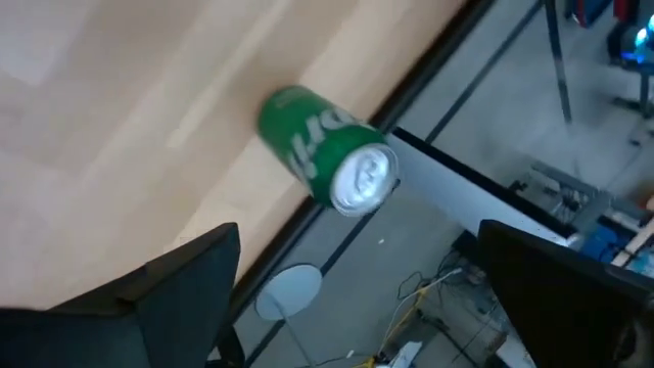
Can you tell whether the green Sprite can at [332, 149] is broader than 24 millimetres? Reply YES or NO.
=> YES
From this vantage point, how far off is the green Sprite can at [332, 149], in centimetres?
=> 21.2
